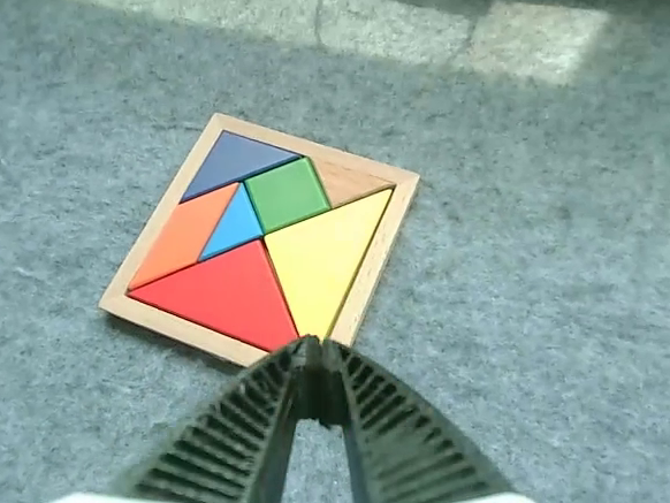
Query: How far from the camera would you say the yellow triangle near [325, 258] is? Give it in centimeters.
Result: Around 25.0 cm
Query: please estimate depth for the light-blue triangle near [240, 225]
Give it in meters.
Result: Around 0.263 m
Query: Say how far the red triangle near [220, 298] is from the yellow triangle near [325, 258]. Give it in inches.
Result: Around 2.1 in
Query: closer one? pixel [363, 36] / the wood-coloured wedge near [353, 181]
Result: The wood-coloured wedge near [353, 181]
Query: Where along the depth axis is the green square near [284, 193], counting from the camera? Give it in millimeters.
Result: Around 267 mm
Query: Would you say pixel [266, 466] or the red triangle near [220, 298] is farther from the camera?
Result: The red triangle near [220, 298]
